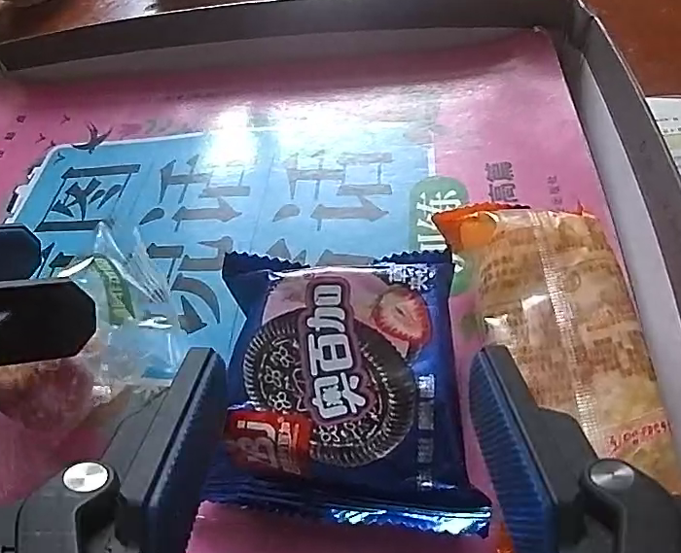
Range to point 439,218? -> 163 mm.
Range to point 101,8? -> 382 mm.
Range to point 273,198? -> 206 mm.
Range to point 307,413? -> 128 mm.
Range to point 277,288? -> 145 mm.
